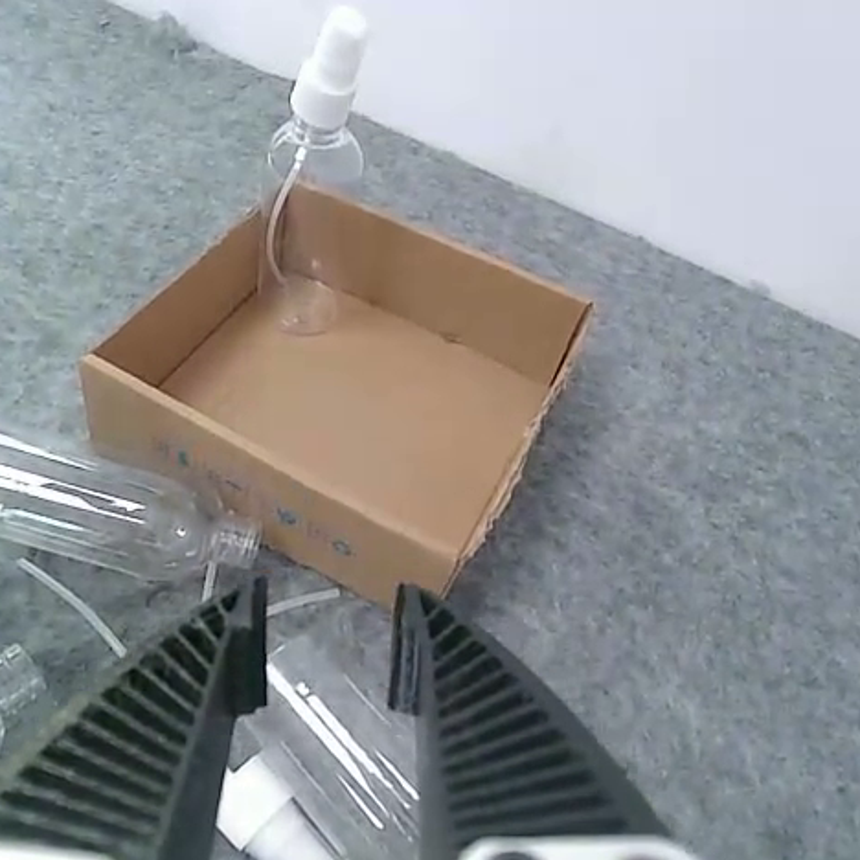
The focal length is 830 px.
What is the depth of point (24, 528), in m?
0.320
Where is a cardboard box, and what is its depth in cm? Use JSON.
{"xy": [375, 436], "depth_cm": 39.0}
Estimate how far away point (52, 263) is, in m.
0.432
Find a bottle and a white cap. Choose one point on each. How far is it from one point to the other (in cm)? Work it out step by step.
Bottle: pixel (315, 147), depth ≈ 37.5 cm
White cap: pixel (322, 92), depth ≈ 35.0 cm
Gap across the image ≈ 1.5 cm
Depth gap = 37.5 − 35.0 = 2.5 cm
Total distance = √(gap across the image² + depth gap²) = √(1.5² + 2.5²) = 2.9 cm
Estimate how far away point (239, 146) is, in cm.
51.8
